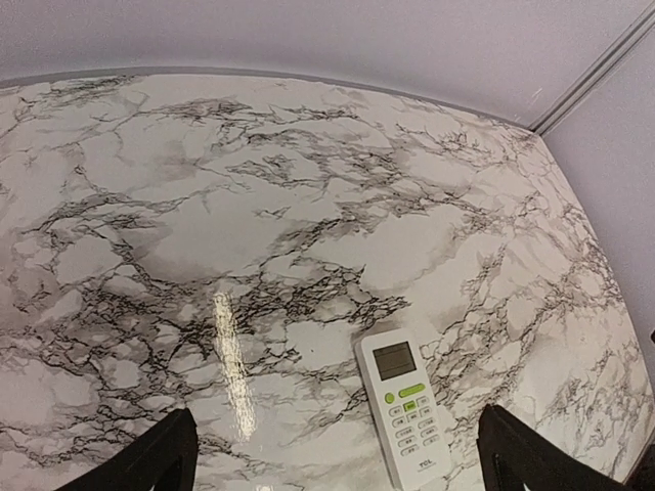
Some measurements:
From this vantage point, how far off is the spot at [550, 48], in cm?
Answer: around 49.1 cm
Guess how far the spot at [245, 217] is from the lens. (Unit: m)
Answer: around 0.303 m
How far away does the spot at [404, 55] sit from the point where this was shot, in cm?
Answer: around 46.9 cm
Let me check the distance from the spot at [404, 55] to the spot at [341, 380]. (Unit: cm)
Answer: around 46.7 cm
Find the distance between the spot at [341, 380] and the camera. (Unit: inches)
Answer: around 10.5 in
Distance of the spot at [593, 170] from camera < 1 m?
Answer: yes
